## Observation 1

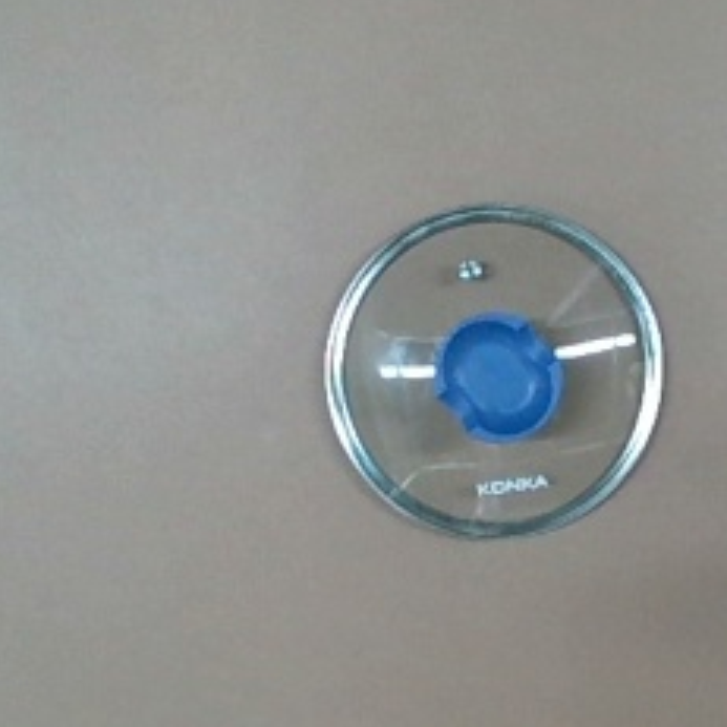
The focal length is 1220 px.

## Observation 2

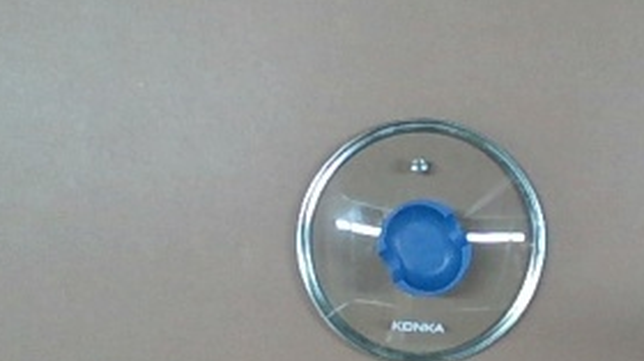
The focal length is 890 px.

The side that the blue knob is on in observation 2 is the right.
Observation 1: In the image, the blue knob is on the right.
